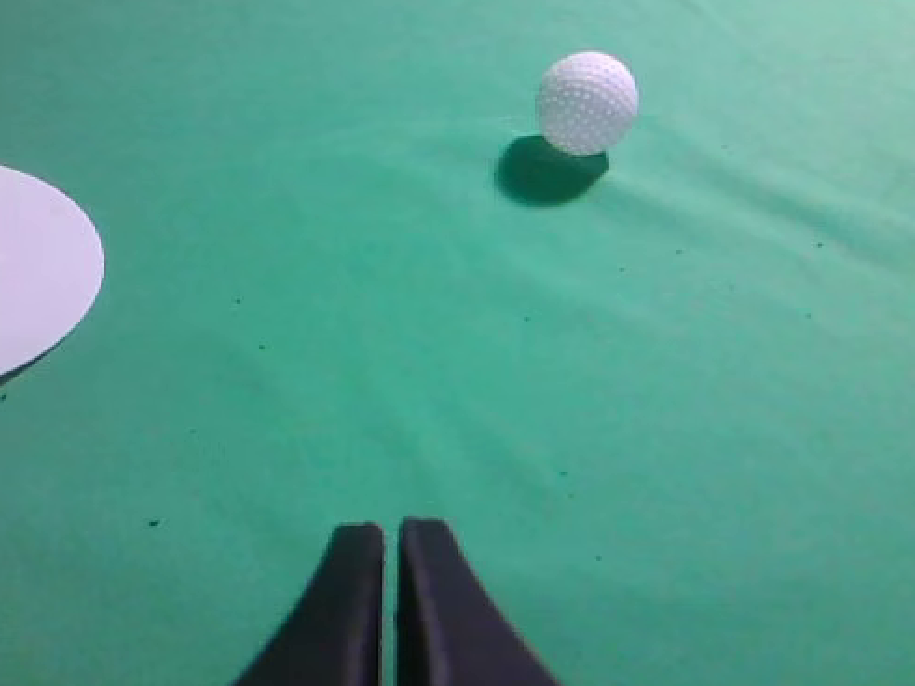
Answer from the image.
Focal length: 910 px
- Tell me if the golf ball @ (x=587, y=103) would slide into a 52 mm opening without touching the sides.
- Yes
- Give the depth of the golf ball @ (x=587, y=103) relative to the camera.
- 0.348 m
